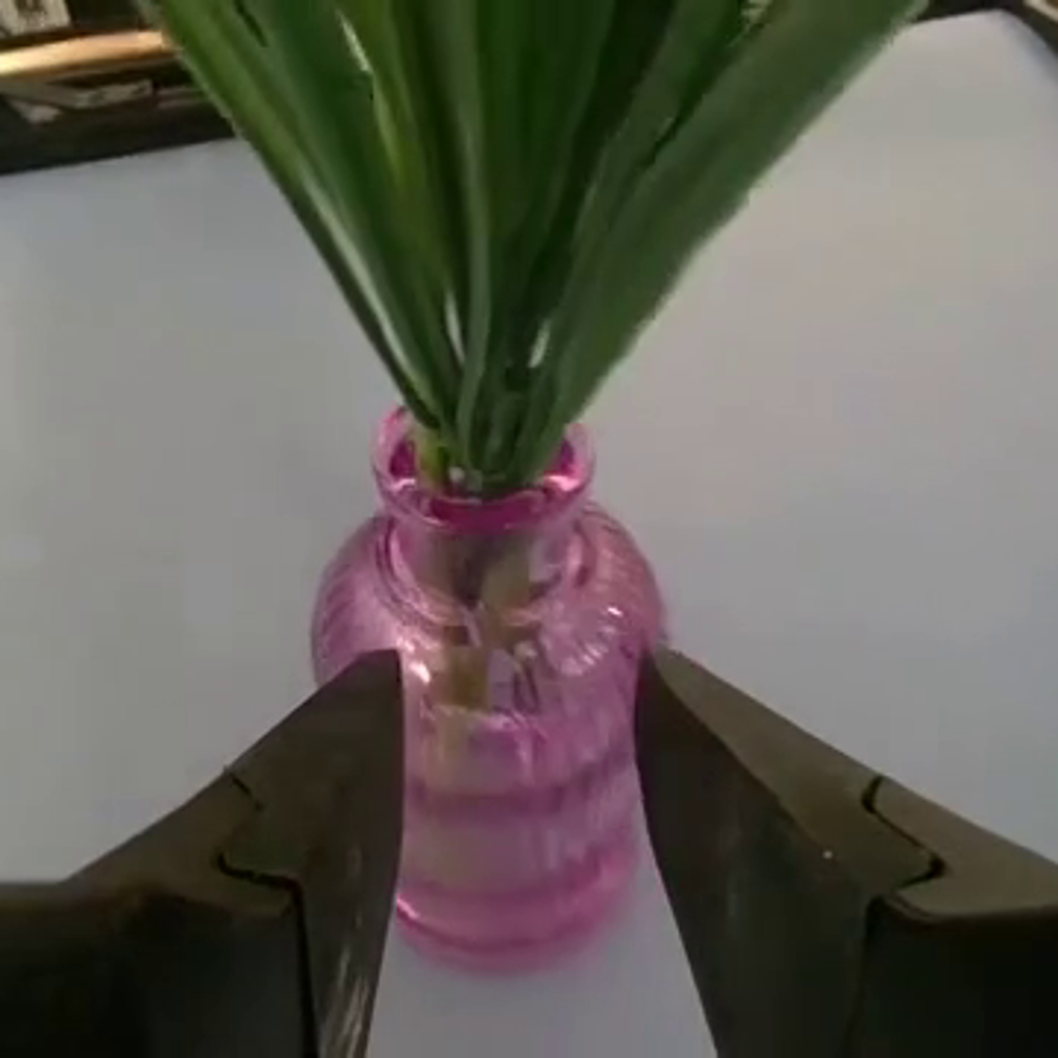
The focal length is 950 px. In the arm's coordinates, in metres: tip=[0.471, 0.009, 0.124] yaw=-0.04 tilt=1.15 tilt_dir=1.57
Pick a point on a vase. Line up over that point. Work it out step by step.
Vase: pixel (501, 586)
Spot straight below the gripper: (543, 1043)
Gap right in the picture ≈ -0.002 m
Gap up in the picture ≈ 0.016 m
Picture right, in the arm's axes = (cos(yaw), sin(yaw)) = (cos(-0.04), sin(-0.04)) = (0.999, -0.040)
Picture up, in the arm's axes = (-sin(yaw), cos(yaw)) = (0.040, 0.999)
Move = gap right × picture right + gap up × picture up = -0.002 × (0.999, -0.040) + 0.016 × (0.040, 0.999) = (-0.001, 0.016) m
New position = tip + move = (0.471, 0.009) + (-0.001, 0.016) = (0.470, 0.025) m
Distance to move = √((-0.001)² + 0.016²) = 0.016 m
Already lined up (within 0.02 m)? 0.016 < 0.02, so yes
